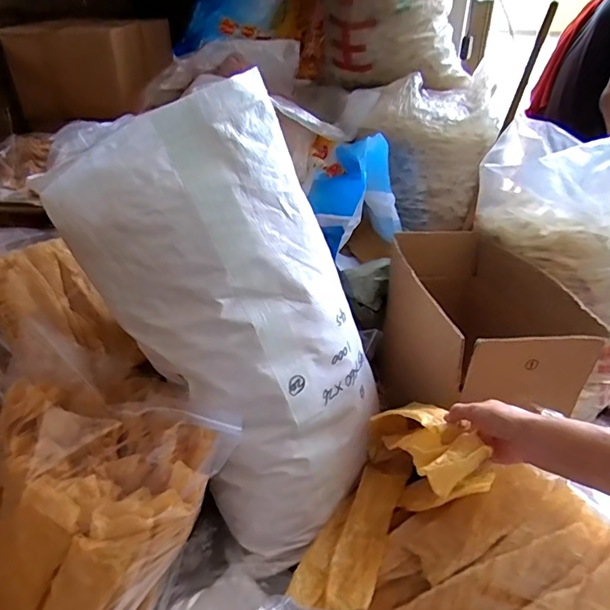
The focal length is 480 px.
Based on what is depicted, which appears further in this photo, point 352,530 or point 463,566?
point 352,530

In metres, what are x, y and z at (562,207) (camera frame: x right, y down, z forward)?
(0.509, -0.192, 0.951)

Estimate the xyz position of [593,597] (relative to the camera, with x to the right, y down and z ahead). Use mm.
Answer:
(360, 365, 600)

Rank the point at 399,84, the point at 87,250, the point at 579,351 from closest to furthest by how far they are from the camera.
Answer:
1. the point at 87,250
2. the point at 579,351
3. the point at 399,84

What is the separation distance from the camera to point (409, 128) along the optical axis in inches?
46.36

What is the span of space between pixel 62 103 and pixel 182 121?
3.929ft

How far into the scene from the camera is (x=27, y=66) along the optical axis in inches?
54.82

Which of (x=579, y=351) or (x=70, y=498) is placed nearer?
(x=70, y=498)

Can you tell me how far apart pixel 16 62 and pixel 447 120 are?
4.043 ft

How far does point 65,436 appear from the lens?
2.169 ft

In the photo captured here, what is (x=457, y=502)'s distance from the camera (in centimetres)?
69.4

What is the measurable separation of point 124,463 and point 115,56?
4.010 ft

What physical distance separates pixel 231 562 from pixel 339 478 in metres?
0.23

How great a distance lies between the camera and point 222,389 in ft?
2.11

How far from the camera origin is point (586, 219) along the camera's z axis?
0.95 meters

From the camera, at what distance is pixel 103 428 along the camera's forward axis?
2.200 feet

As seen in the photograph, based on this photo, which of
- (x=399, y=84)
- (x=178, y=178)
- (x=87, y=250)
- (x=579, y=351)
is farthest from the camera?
(x=399, y=84)

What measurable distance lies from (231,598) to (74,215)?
1.980 feet

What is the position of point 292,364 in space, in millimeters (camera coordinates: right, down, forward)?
(-17, 82, 657)

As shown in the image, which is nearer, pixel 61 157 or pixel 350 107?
pixel 61 157

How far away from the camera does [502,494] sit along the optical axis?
2.235 ft

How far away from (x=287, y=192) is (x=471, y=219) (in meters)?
0.73

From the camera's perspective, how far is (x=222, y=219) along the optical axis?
56.8 centimetres
